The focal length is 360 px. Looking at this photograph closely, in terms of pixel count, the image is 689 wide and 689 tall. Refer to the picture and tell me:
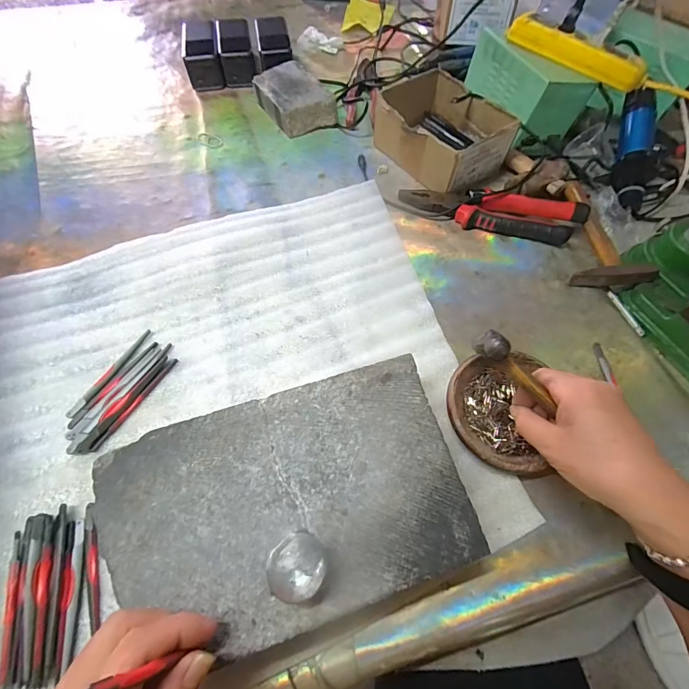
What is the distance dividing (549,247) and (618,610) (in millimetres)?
378

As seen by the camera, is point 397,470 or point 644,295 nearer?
point 397,470

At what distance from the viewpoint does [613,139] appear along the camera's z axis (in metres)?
0.53

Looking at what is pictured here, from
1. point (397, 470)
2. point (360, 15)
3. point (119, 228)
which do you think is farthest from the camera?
point (360, 15)

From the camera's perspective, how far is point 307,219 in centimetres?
45.3

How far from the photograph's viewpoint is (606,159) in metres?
0.49

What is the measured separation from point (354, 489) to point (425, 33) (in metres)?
0.91

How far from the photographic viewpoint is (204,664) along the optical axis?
0.599ft

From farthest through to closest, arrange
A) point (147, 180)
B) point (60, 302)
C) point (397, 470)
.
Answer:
1. point (147, 180)
2. point (60, 302)
3. point (397, 470)

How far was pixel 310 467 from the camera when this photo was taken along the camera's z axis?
25.7cm

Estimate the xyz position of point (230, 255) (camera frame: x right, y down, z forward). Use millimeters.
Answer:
(-131, -103, 415)

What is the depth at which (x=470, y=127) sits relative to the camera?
0.52 meters

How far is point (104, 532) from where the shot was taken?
0.774 ft

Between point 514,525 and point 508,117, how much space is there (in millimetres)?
490

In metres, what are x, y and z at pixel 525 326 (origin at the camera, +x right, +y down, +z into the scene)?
(0.196, -0.019, 0.388)

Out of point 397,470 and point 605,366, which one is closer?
point 397,470

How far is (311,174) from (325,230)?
0.12 metres

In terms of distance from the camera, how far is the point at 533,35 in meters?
0.48

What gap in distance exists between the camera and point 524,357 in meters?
0.35

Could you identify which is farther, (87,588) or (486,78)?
(486,78)

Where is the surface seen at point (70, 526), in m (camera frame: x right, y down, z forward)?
(-0.216, 0.143, 0.282)

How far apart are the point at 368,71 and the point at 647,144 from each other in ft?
1.46

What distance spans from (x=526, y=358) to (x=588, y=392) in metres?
0.10
